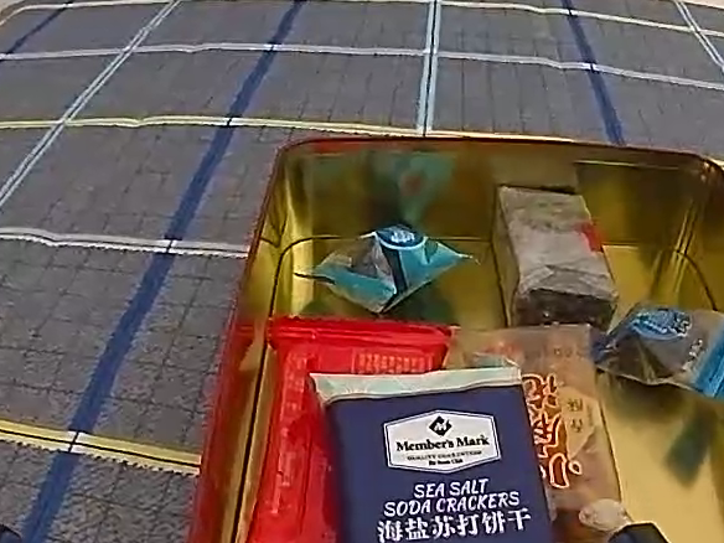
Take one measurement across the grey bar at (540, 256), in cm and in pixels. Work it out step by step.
Real size: about 3.9 cm
Endpoints: (498, 256), (604, 256)
Apparent size = 604 - 498 = 106 px
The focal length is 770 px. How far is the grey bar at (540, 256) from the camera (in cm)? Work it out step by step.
Distance = focal length * real size / apparent size = 770 * 3.9 / 106 = 28.3 cm
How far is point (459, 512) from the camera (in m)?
0.186
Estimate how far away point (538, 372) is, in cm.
23.4
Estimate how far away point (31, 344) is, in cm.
28.4
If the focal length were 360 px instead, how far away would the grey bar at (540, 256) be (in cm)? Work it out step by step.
Distance = focal length * real size / apparent size = 360 * 3.9 / 106 = 13.2 cm
